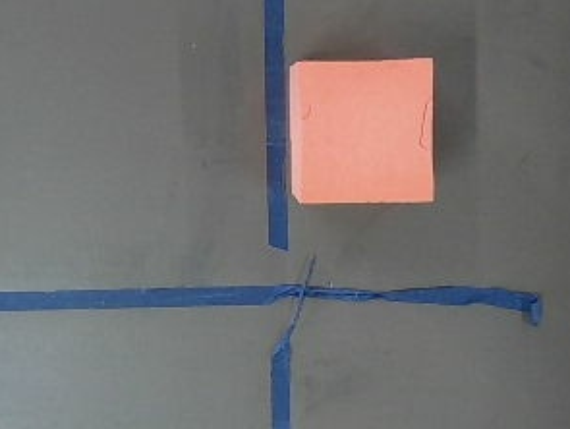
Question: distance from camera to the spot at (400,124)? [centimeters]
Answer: 40.2 cm

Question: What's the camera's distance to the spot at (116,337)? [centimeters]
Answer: 46.4 cm

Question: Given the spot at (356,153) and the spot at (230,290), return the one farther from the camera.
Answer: the spot at (230,290)

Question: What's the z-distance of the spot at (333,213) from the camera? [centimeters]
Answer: 46.3 cm

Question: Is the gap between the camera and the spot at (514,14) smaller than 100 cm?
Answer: yep

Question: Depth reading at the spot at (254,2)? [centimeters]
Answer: 45.0 cm

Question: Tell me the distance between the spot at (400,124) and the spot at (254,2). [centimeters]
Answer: 10.4 cm

